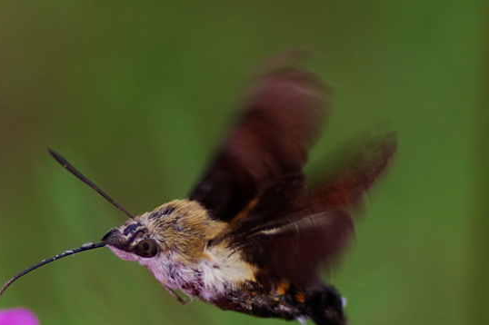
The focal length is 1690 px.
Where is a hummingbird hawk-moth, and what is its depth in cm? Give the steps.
Position in the image: (259, 213)
Edges: (170, 289), (394, 138)
Apparent size = sqrt((394 - 170)^2 + (289 - 138)^2) = 270 px
Actual size: about 3.0 cm
Depth = focal length * actual size / apparent size = 1690 * 3.0 / 270 = 18.8 cm
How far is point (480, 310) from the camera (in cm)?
22.5
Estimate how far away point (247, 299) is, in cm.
18.8
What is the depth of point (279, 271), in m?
0.186
